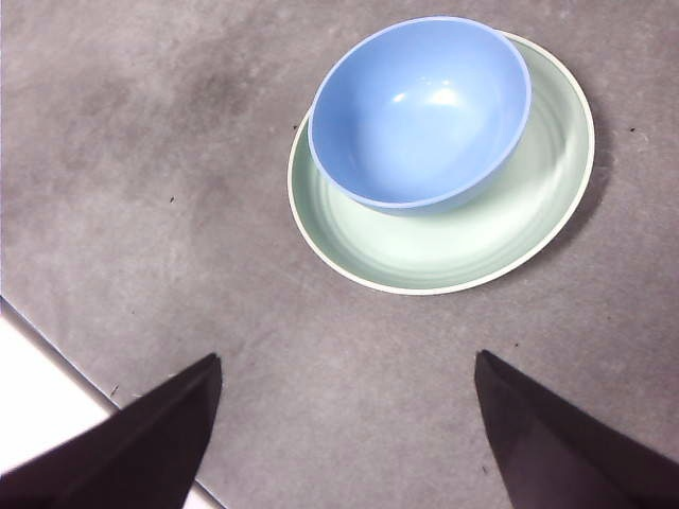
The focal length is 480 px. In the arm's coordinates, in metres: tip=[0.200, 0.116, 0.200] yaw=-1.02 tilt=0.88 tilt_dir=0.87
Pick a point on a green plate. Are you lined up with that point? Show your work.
Green plate: at (456, 249)
Going straight down, the gripper lands at: (458, 432)
Offset right in the picture ≈ 0.011 m
Offset up in the picture ≈ 0.111 m
Picture right, in the arm's axes = (cos(yaw), sin(yaw)) = (cos(-1.02), sin(-1.02)) = (0.523, -0.852)
Picture up, in the arm's axes = (-sin(yaw), cos(yaw)) = (0.852, 0.523)
Move = offset right × picture right + offset up × picture up = 0.011 × (0.523, -0.852) + 0.111 × (0.852, 0.523) = (0.100, 0.049) m
Goal = tip + move = (0.200, 0.116) + (0.100, 0.049) = (0.300, 0.165) m
Length of the move = √(0.100² + 0.049²) = 0.111 m
Lined up (within 0.02 m)? 0.111 ≥ 0.02, so no
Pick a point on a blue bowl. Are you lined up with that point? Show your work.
Blue bowl: at (418, 117)
Going straight down, the gripper lands at: (458, 432)
Offset right in the picture ≈ -0.006 m
Offset up in the picture ≈ 0.219 m
Picture right, in the arm's axes = (cos(yaw), sin(yaw)) = (cos(-1.02), sin(-1.02)) = (0.523, -0.852)
Picture up, in the arm's axes = (-sin(yaw), cos(yaw)) = (0.852, 0.523)
Move = offset right × picture right + offset up × picture up = -0.006 × (0.523, -0.852) + 0.219 × (0.852, 0.523) = (0.183, 0.120) m
Goal = tip + move = (0.200, 0.116) + (0.183, 0.120) = (0.383, 0.236) m
Length of the move = √(0.183² + 0.120²) = 0.219 m
Lined up (within 0.02 m)? 0.219 ≥ 0.02, so no
